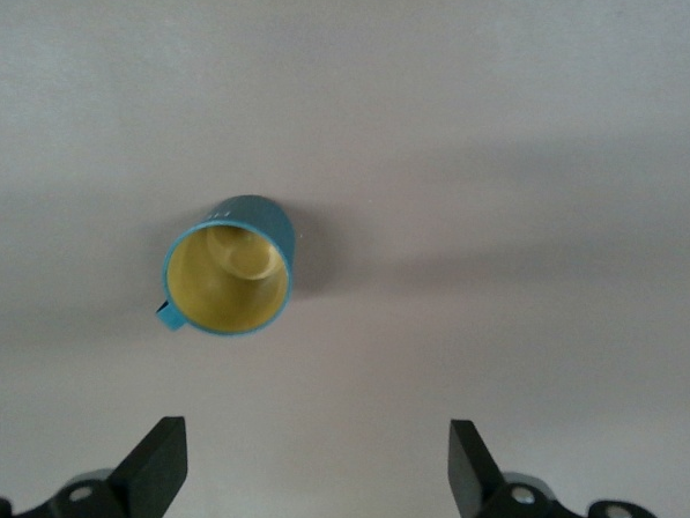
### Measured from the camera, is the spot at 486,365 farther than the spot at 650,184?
Yes.

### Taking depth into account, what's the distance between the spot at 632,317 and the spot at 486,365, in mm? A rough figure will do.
About 146 mm.

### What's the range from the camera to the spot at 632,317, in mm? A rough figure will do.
About 416 mm.

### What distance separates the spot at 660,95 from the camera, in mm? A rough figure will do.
About 348 mm.

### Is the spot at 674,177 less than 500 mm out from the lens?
Yes.

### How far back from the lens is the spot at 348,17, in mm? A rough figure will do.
About 321 mm.

